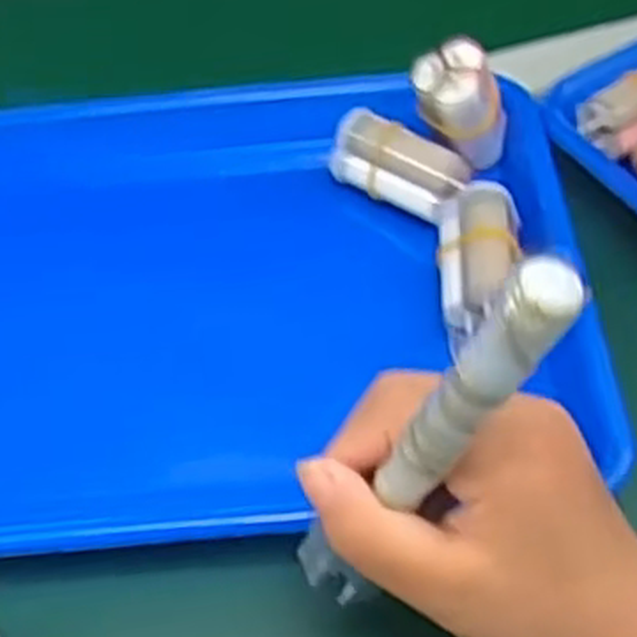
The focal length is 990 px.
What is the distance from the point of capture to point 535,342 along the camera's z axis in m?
0.236

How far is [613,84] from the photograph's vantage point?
510mm

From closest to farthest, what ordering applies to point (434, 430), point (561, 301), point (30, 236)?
point (561, 301), point (434, 430), point (30, 236)

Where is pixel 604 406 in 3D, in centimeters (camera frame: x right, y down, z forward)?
(11.6, 3.6, 40.7)

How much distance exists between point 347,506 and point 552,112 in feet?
0.954

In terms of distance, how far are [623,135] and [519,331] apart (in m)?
0.306

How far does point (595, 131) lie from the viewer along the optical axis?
508mm

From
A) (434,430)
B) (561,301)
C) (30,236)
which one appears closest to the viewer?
(561,301)

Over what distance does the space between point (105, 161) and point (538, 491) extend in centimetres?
34.1

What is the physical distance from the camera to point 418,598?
0.985ft

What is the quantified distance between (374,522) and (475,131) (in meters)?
0.247

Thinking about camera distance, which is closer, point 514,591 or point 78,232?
point 514,591

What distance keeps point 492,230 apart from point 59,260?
0.777ft

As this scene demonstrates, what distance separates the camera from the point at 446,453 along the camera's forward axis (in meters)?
0.272

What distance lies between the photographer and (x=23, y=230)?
0.531 m

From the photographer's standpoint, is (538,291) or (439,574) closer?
(538,291)

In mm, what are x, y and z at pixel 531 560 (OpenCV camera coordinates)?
(61, 69, 286)

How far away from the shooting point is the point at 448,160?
48.1 centimetres

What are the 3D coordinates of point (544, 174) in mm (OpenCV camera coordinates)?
(108, -69, 486)

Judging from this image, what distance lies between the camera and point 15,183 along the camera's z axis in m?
0.532

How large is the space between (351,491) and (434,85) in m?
0.237

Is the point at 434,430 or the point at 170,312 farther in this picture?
the point at 170,312

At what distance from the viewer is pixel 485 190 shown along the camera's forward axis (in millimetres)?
462
